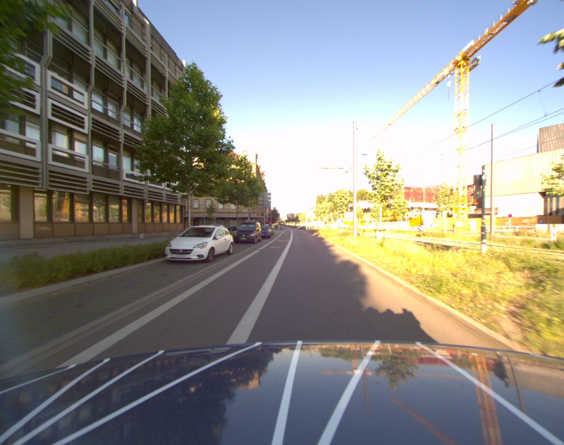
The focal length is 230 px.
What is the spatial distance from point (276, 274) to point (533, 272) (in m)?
7.01

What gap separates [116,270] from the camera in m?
8.08

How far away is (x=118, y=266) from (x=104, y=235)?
12.6 m

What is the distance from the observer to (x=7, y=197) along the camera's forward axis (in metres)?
13.3

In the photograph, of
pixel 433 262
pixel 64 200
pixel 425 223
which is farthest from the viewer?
pixel 425 223

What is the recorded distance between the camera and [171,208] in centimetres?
2683

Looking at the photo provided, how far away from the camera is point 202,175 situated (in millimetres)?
13123

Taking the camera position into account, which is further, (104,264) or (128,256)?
(128,256)

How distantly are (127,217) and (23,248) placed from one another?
24.4ft

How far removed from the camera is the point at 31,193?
13890 mm

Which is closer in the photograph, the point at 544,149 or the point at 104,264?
the point at 104,264

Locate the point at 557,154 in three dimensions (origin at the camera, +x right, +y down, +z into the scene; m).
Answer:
(58.73, -14.61, 44.43)

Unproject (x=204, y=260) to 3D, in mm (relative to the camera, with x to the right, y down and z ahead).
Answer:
(-2903, 1469, 9076)

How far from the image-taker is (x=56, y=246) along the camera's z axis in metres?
15.2

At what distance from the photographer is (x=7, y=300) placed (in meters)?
5.37

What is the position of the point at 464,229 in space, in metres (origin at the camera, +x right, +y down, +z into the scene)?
(37.22, 1.36, 43.61)

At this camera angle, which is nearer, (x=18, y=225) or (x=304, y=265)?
(x=304, y=265)

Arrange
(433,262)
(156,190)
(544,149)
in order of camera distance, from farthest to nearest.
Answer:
(544,149), (156,190), (433,262)

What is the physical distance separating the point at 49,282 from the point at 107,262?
5.31ft

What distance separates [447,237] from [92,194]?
3073cm

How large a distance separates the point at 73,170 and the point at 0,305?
13.1 meters

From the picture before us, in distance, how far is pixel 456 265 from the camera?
288 inches

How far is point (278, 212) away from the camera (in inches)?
3124
